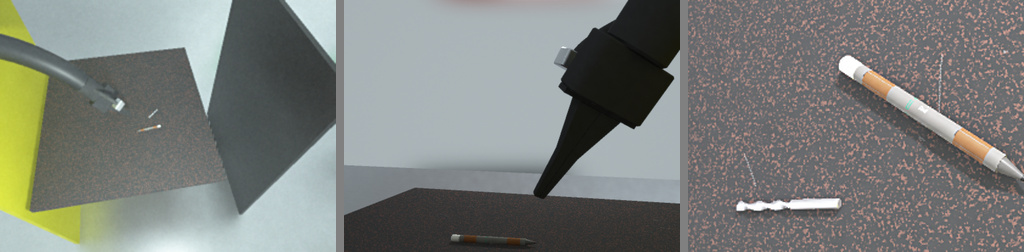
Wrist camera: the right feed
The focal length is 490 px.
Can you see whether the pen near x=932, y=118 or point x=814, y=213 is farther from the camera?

Point x=814, y=213 is farther.

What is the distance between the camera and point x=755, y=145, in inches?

Point x=755, y=145 sits about 11in away.

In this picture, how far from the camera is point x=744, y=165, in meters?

I'd say 0.28m.

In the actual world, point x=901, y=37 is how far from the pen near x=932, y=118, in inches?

I get 2in.

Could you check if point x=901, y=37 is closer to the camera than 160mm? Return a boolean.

false

